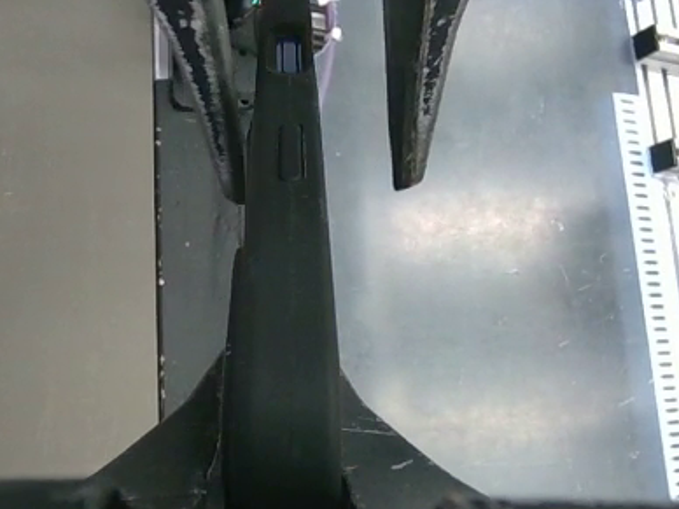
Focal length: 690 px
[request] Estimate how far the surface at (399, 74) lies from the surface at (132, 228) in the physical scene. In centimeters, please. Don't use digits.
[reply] Thirty-six centimetres
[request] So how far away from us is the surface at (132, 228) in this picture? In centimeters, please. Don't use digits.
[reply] Forty-seven centimetres
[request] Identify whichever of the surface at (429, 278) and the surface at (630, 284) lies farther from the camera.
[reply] The surface at (630, 284)
